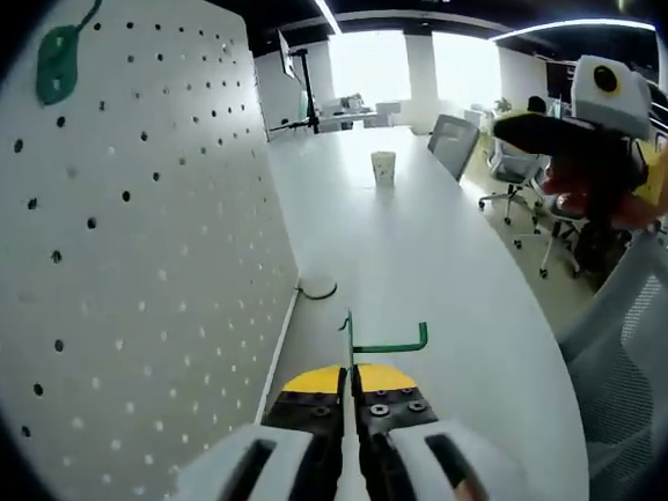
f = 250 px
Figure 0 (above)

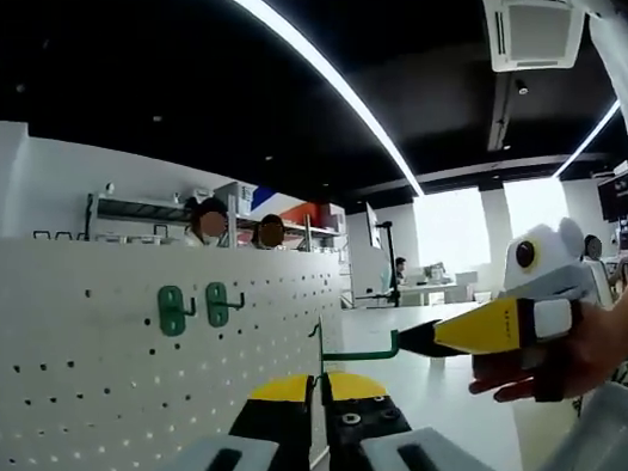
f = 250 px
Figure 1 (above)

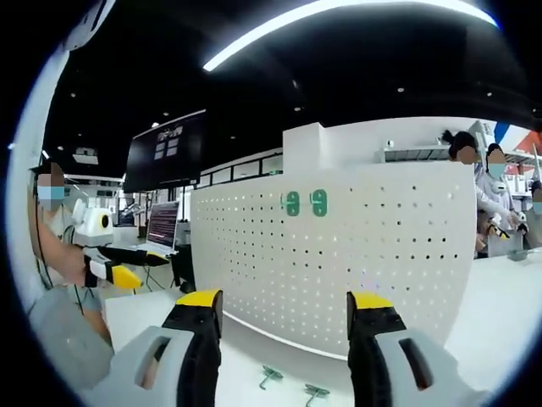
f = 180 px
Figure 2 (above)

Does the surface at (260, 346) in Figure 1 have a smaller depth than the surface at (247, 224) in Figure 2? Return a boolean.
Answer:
True
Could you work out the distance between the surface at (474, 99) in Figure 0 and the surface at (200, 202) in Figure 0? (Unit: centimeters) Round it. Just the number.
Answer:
601
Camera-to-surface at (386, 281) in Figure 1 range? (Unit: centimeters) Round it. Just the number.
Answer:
229
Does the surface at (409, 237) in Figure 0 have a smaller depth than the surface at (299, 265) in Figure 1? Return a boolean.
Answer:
False
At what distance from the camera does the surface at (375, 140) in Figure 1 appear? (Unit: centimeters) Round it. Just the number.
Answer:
346
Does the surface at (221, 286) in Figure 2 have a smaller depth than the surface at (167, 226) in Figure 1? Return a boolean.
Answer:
True
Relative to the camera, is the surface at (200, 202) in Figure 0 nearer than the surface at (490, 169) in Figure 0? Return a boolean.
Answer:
True
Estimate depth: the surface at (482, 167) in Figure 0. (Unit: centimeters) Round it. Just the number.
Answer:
280
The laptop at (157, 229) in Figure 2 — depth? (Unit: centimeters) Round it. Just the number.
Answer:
78
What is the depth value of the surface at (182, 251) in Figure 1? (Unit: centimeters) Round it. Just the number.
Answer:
21
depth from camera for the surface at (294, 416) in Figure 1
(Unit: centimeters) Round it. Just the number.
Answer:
7
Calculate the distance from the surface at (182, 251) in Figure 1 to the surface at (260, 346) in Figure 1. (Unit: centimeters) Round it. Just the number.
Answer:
14
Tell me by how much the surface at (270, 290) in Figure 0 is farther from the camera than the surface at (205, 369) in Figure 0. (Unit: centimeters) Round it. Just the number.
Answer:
12
